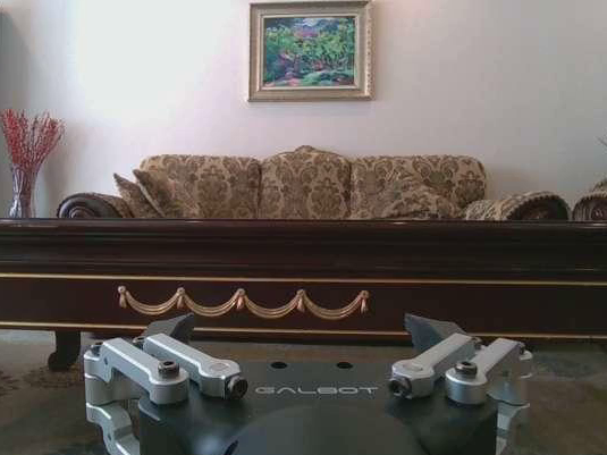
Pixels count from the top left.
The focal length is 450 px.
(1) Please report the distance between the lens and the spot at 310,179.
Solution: 8.5 feet
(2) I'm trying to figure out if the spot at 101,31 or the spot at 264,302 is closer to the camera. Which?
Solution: the spot at 264,302
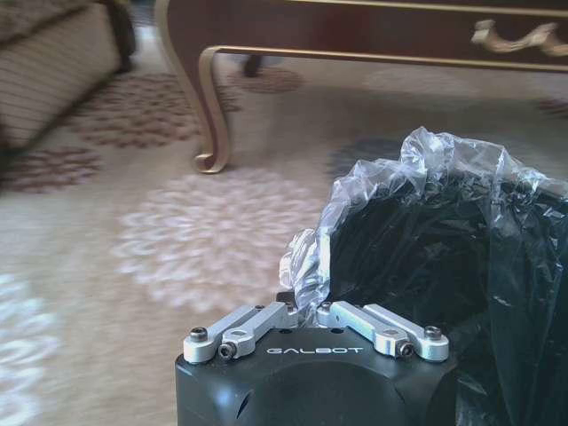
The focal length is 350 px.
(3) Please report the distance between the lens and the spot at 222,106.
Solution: 2.6 feet
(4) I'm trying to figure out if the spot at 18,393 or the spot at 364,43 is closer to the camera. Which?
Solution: the spot at 18,393
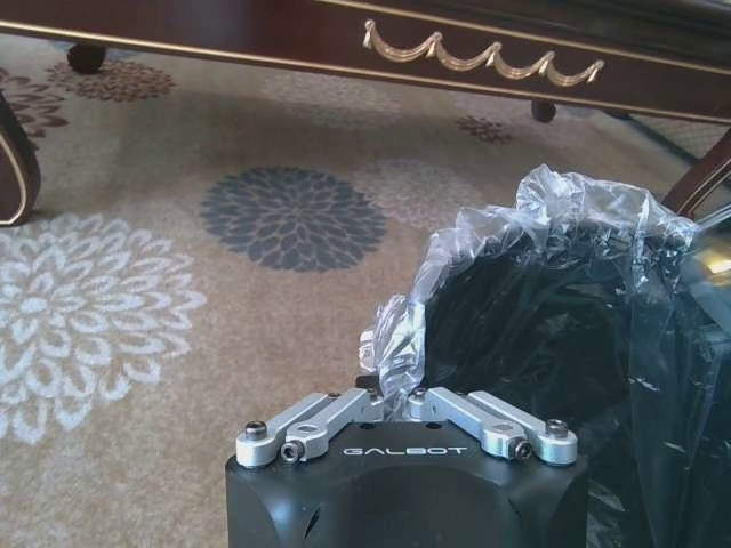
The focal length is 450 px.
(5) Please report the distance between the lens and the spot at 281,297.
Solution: 2.5 feet
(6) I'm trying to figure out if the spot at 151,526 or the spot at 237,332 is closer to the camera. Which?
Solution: the spot at 151,526
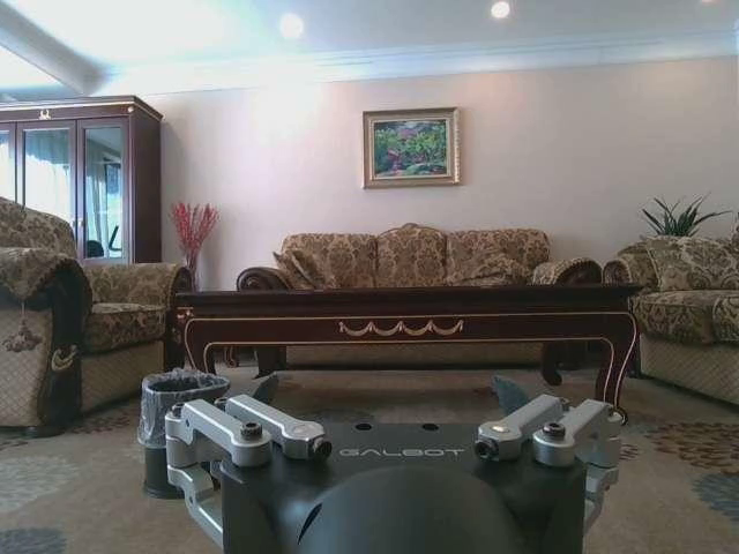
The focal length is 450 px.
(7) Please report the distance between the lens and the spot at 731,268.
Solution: 7.1 feet
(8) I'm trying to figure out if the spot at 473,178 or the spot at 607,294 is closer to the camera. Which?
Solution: the spot at 607,294
